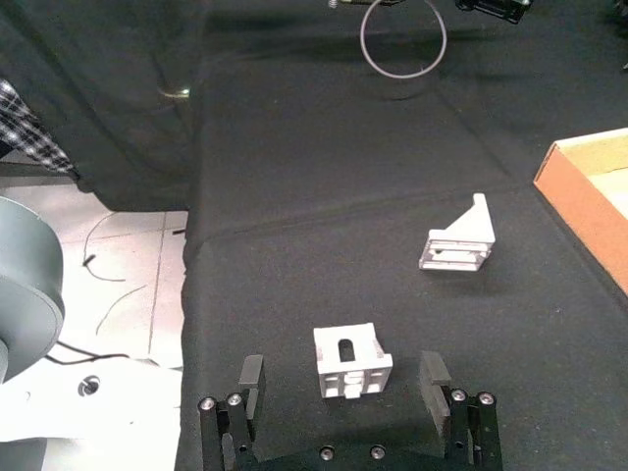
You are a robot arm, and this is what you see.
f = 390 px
the table at (294, 196) minus pixel (355, 275) depth: 4.5 cm
pixel (592, 326) or pixel (169, 259) in front: pixel (592, 326)
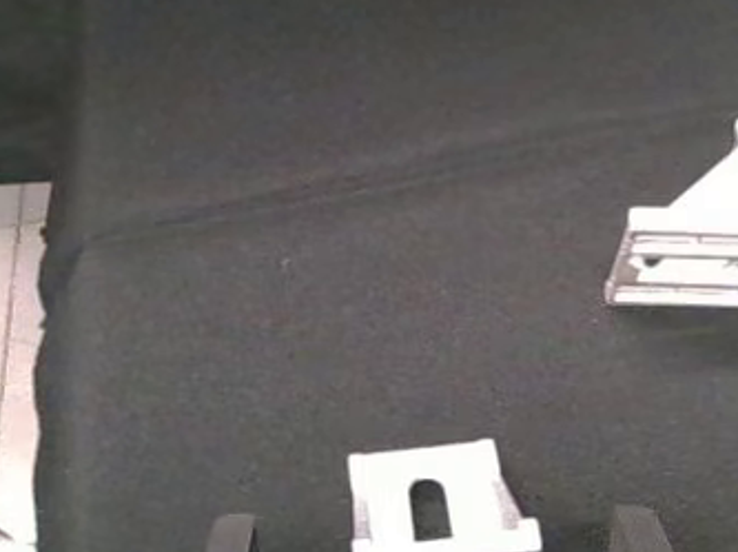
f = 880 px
pixel (501, 34) minus pixel (278, 453) depth: 8.9 cm
pixel (668, 7) or pixel (185, 291) in front: pixel (185, 291)
